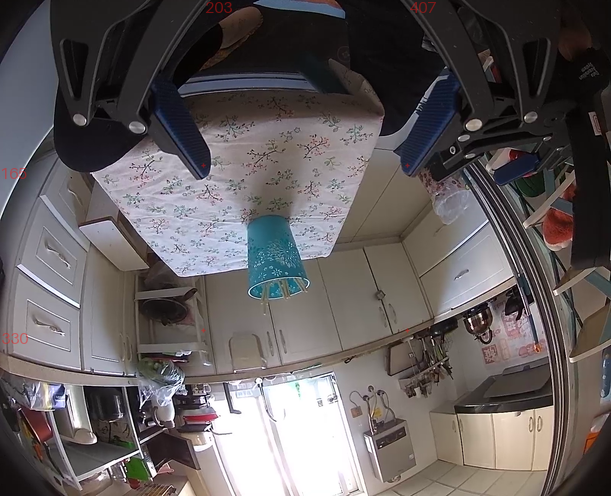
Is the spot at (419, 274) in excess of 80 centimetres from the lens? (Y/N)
Y
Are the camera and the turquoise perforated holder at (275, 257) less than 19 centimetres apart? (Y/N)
N
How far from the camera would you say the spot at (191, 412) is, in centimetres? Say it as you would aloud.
one hundred five centimetres
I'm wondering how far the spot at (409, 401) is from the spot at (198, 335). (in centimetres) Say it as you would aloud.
one hundred eighty-two centimetres
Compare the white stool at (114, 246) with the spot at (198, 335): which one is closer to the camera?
the white stool at (114, 246)
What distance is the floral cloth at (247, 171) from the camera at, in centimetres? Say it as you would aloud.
thirty-nine centimetres
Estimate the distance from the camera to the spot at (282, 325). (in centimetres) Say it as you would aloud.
one hundred twenty-nine centimetres
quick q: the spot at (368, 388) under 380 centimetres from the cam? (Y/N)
Y
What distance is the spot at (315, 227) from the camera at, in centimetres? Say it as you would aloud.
sixty-one centimetres
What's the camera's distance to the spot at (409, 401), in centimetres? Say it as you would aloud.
one hundred fifty-five centimetres
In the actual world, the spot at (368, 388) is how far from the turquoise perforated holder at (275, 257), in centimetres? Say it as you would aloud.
one hundred seventy-six centimetres
